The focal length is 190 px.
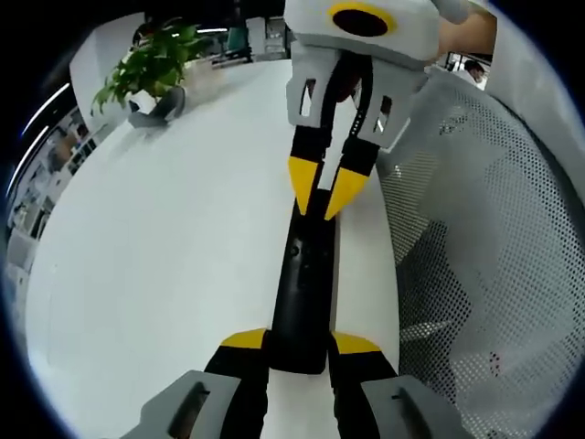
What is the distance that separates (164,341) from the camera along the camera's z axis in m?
0.115

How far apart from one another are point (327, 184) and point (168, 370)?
0.238 meters

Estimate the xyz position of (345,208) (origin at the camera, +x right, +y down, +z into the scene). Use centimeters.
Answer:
(4.1, -2.5, 18.3)

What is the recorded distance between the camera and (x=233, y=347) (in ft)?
0.250

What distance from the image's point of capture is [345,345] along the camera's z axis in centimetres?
8.7

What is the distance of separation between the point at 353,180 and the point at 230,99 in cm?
46.6

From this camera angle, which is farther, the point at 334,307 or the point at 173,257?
the point at 173,257

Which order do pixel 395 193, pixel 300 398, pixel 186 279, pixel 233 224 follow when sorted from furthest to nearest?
1. pixel 395 193
2. pixel 233 224
3. pixel 186 279
4. pixel 300 398

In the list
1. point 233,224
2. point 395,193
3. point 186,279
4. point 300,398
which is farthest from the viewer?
point 395,193

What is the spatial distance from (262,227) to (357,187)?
0.300 ft

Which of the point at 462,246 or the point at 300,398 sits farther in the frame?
the point at 462,246

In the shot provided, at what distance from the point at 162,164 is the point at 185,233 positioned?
17.7 centimetres

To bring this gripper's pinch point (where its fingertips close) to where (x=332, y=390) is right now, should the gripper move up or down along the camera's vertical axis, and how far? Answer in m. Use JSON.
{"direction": "down", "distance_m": 0.057}

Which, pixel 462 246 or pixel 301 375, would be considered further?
pixel 462 246

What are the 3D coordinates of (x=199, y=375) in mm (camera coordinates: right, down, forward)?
(-39, 53, 51)

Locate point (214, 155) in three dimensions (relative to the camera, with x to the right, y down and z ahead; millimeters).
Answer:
(-126, -113, 239)

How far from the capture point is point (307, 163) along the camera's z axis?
0.412 feet

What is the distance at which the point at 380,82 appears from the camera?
8.5cm

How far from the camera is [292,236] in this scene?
0.154m

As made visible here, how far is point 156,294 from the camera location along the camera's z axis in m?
0.137

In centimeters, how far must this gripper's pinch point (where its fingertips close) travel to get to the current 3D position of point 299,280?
2.1

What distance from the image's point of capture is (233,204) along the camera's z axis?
0.621 feet

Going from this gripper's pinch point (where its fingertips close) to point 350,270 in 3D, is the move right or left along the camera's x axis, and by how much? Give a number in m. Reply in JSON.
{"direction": "right", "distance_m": 0.041}

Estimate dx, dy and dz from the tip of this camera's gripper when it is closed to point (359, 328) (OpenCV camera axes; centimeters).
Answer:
(4.4, 1.8, 0.2)

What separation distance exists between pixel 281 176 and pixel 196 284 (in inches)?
5.63

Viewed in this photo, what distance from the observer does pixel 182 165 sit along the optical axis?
0.770ft

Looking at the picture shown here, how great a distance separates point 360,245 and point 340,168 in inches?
2.78
